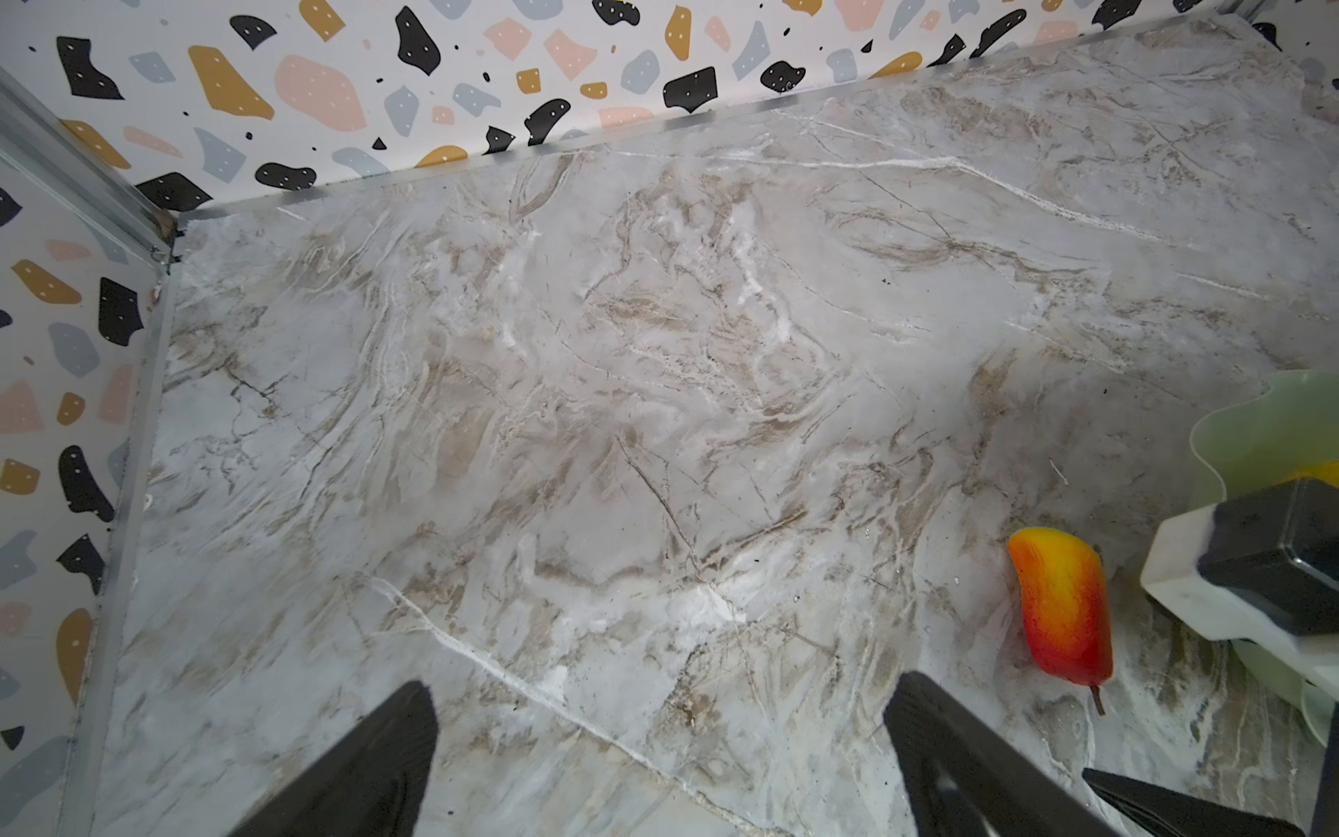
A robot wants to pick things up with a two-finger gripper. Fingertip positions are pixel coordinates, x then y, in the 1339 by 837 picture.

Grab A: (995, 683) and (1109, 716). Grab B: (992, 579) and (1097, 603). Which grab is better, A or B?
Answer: B

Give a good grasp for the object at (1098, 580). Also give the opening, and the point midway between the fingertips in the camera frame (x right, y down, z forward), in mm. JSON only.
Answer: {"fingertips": [[977, 571], [1110, 598]], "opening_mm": 77, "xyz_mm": [231, 84, 284]}

